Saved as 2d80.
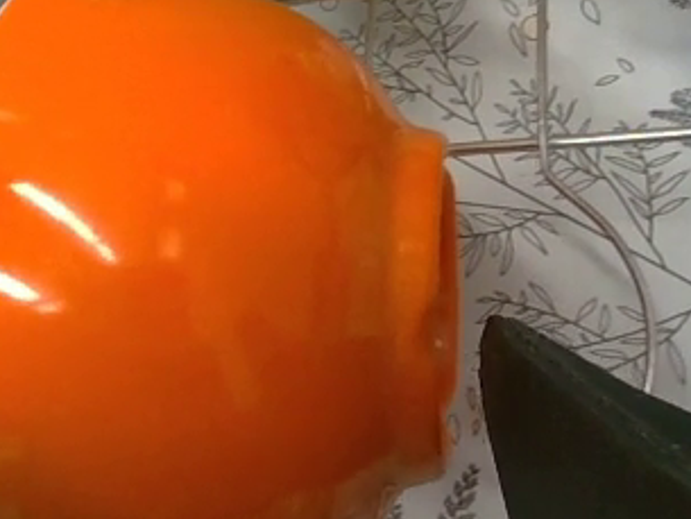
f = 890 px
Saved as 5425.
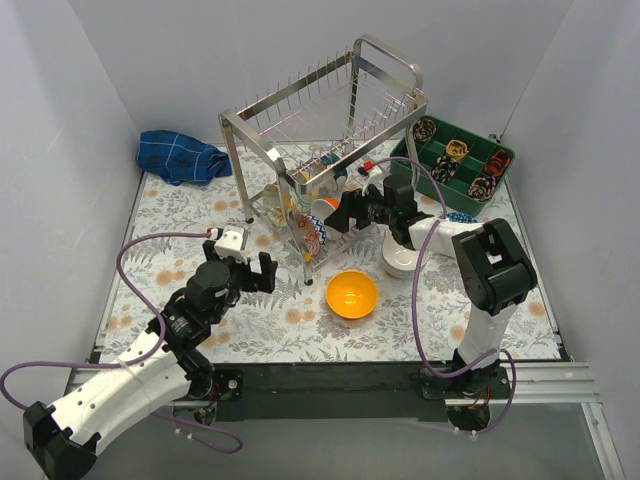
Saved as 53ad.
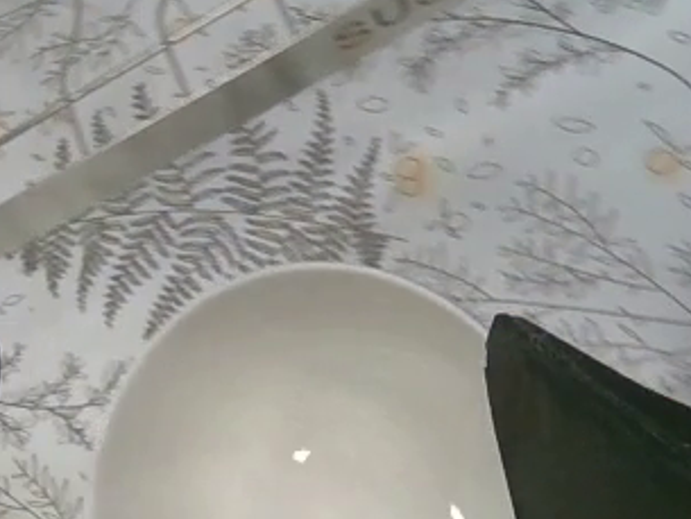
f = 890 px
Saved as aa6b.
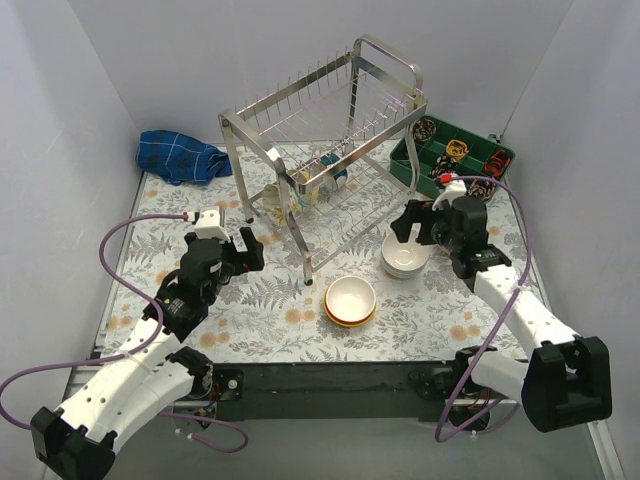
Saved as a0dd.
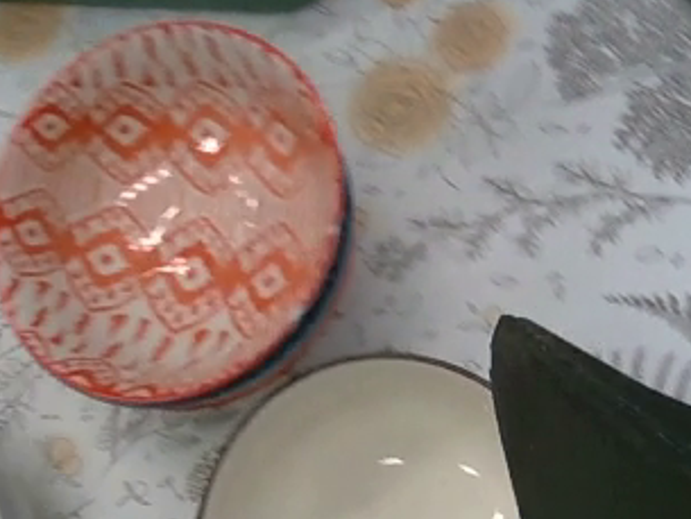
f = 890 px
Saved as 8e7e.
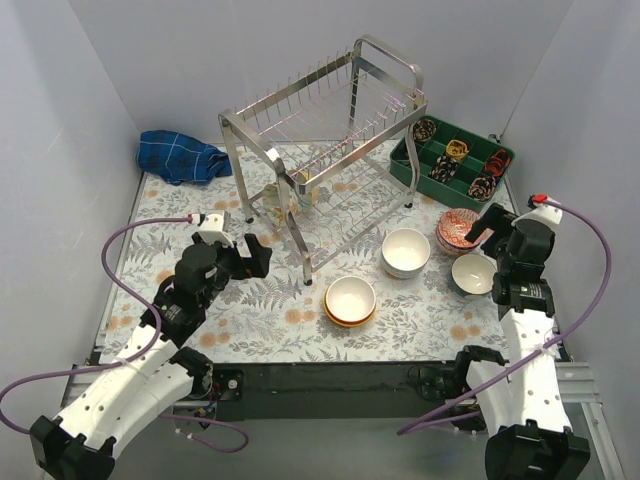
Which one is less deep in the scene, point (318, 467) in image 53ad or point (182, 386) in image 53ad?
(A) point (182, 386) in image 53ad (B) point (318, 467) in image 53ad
(A) point (182, 386) in image 53ad
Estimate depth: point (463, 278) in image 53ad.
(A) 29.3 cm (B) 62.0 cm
(A) 29.3 cm
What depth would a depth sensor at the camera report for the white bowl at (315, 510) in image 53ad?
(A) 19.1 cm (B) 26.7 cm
(B) 26.7 cm
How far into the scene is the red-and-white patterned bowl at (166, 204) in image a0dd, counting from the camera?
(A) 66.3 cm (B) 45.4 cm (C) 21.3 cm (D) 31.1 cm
(D) 31.1 cm
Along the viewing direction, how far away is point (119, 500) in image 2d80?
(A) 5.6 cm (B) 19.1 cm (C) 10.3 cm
(C) 10.3 cm
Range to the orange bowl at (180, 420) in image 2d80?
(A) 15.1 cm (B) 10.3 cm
(B) 10.3 cm
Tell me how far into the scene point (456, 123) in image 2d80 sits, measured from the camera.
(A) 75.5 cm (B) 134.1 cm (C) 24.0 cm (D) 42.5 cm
(C) 24.0 cm
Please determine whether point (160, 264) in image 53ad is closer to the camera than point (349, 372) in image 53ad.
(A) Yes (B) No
(B) No
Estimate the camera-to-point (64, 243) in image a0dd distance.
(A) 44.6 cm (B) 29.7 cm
(B) 29.7 cm
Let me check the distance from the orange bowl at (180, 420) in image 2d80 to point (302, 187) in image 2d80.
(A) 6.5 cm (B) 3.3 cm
(B) 3.3 cm
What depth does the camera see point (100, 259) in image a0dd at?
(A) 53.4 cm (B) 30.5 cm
(B) 30.5 cm
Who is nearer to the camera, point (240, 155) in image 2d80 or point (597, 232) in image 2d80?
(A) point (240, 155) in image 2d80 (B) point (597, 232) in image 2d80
(A) point (240, 155) in image 2d80
